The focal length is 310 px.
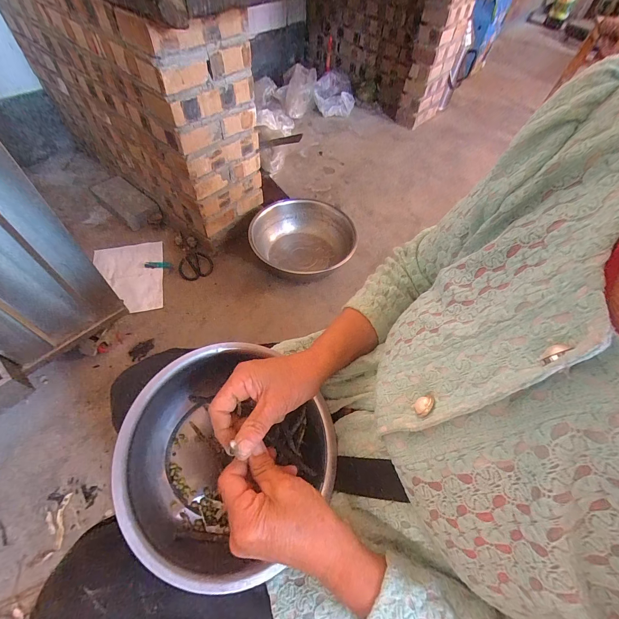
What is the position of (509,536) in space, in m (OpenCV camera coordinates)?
(0.118, 0.134, 0.183)

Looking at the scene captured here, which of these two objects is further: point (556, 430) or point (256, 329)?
point (256, 329)

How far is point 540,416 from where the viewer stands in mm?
169

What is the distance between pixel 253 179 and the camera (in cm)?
95.7

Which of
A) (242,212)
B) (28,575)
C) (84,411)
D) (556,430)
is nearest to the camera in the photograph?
(556,430)

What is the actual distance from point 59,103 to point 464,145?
1.643 metres

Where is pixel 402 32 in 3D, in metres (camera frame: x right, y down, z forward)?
(0.401, -1.197, 1.335)

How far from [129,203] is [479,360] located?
120.0cm

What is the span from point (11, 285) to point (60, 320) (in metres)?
0.125

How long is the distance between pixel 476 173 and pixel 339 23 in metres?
0.945

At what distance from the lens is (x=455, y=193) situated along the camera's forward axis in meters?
1.264

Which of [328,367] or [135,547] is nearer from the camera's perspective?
[135,547]

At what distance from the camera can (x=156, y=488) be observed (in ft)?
0.946

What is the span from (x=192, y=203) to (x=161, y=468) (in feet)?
2.485

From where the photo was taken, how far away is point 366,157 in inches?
55.22

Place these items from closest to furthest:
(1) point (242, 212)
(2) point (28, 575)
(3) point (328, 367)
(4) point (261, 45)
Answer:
(3) point (328, 367) < (2) point (28, 575) < (1) point (242, 212) < (4) point (261, 45)

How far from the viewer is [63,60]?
861mm

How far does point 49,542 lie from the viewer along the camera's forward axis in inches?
22.67

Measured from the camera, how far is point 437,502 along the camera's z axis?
21.9cm

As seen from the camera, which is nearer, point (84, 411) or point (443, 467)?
point (443, 467)

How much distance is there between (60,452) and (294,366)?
683 millimetres

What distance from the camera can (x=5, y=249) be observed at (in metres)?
0.499

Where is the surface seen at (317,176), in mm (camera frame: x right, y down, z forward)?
(35, -562, 1306)
